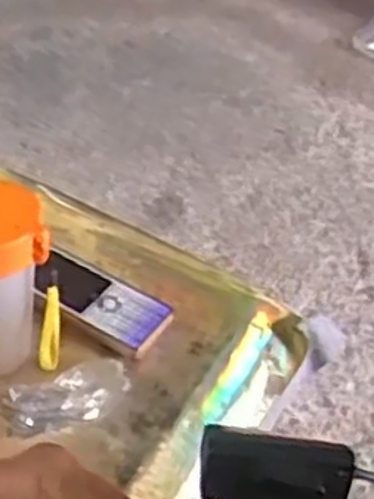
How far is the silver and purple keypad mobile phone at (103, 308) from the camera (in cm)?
68.4
